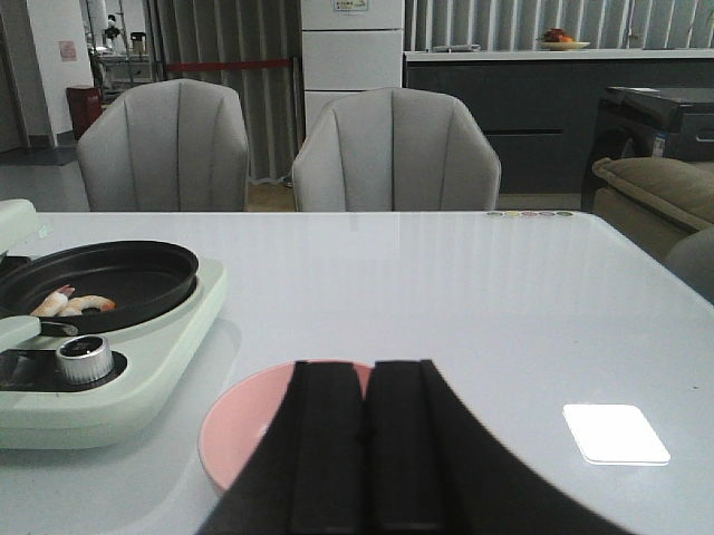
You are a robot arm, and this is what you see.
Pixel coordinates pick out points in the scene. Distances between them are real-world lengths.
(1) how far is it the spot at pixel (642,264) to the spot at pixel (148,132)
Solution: 53.5 inches
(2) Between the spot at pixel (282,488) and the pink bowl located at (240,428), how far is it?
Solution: 12.4 inches
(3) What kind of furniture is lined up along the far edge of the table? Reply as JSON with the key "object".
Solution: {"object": "chairs"}
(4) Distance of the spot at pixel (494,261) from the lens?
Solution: 28.4 inches
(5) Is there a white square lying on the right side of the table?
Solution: Yes, there is.
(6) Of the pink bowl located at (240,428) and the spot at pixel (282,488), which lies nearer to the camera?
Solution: The spot at pixel (282,488)
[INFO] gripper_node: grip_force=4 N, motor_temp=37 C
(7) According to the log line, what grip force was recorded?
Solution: 4 N
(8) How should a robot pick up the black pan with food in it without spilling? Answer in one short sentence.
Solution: Grip it firmly by its handle and keep it level while lifting.
